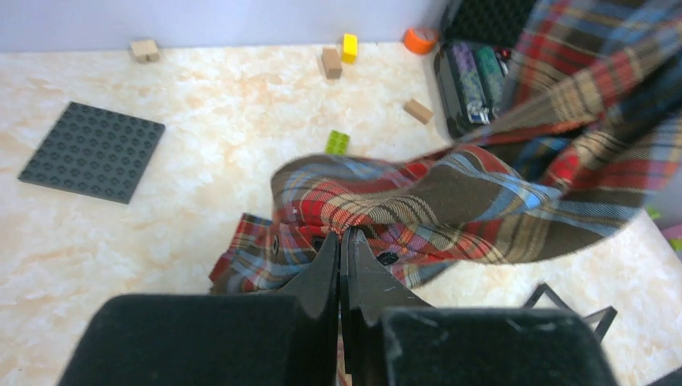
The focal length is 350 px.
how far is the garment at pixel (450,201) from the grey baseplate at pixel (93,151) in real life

48.6 cm

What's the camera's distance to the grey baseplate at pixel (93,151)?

45.8 cm

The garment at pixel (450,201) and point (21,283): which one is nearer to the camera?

The garment at pixel (450,201)

